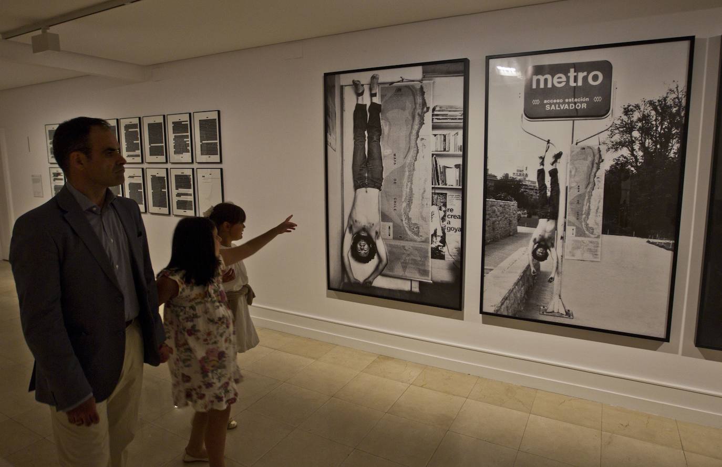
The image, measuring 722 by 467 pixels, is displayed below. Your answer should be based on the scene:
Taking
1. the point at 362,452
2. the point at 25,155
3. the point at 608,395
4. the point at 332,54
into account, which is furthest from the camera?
the point at 25,155

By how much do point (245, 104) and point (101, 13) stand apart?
1407 millimetres

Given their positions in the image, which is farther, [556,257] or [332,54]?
[332,54]

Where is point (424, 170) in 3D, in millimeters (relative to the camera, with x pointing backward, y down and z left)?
(-3506, -486, -496)

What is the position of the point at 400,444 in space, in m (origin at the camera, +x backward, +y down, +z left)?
(-2.71, 1.27, -0.24)

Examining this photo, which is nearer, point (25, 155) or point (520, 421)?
point (520, 421)

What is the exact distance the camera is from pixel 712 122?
2660 millimetres

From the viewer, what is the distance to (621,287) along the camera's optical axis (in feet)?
9.71

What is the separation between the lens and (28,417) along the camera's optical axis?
2963mm

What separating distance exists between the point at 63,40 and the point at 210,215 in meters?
2.88

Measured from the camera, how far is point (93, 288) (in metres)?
1.63

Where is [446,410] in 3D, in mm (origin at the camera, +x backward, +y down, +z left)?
(-3078, 1207, -586)

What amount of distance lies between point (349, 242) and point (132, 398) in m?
2.32

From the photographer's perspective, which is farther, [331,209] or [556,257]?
[331,209]

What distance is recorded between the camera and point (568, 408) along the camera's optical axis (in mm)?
3084

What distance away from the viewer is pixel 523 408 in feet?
10.1

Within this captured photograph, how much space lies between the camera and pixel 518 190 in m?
3.19

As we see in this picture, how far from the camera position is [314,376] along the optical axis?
11.8ft

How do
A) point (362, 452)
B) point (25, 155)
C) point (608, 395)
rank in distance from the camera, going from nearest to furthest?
point (362, 452), point (608, 395), point (25, 155)

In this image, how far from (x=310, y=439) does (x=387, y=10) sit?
290cm

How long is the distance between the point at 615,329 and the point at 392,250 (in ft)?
5.53

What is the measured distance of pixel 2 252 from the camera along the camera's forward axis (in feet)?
24.9

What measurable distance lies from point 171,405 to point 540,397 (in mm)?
2608
